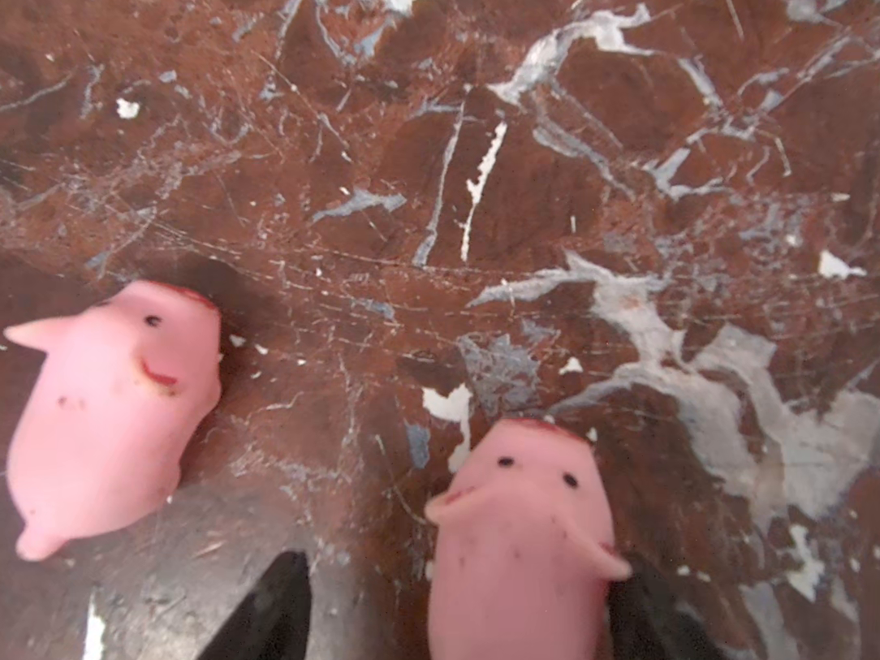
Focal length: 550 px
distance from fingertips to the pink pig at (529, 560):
0.6 inches
